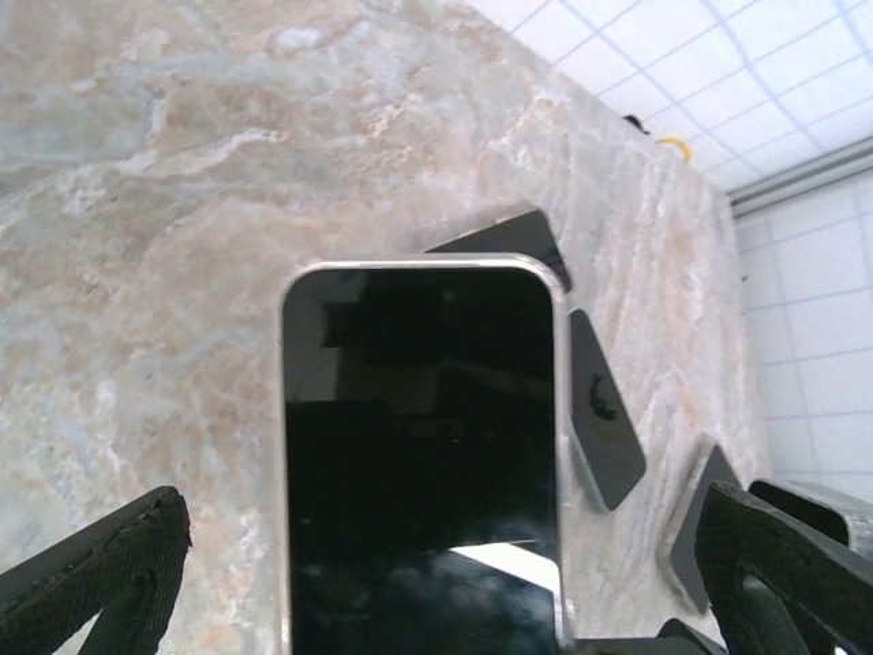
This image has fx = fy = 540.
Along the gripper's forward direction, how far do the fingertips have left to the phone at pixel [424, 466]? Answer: 3 cm
